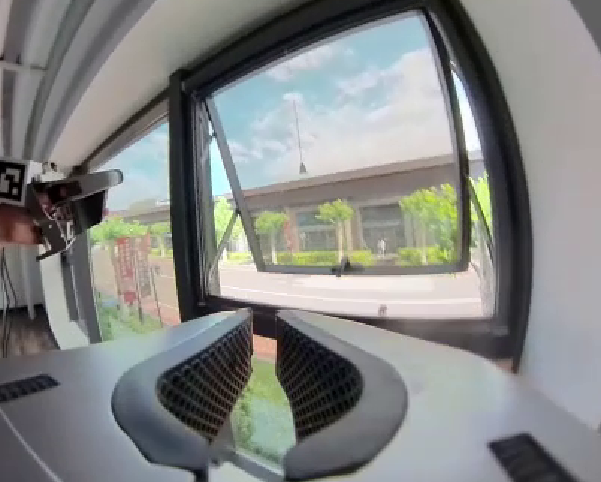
- Which of the point at 298,168 or the point at 135,120 is the shorter distance from the camera?
- The point at 298,168
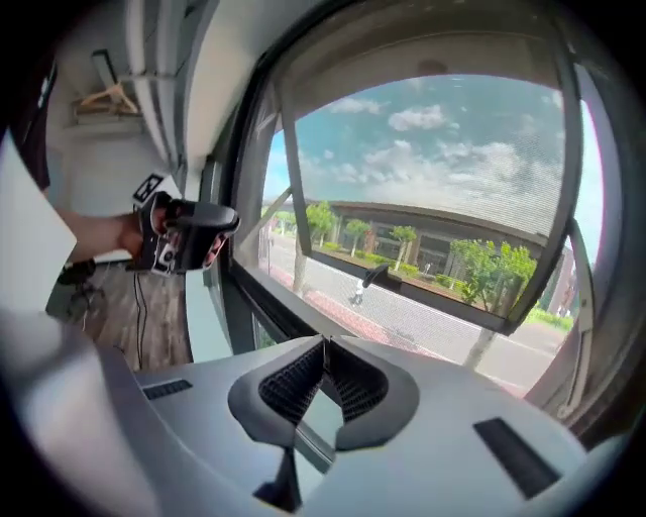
- Which of the point at 245,364 or the point at 207,214 is the shorter distance from the camera?
- The point at 245,364
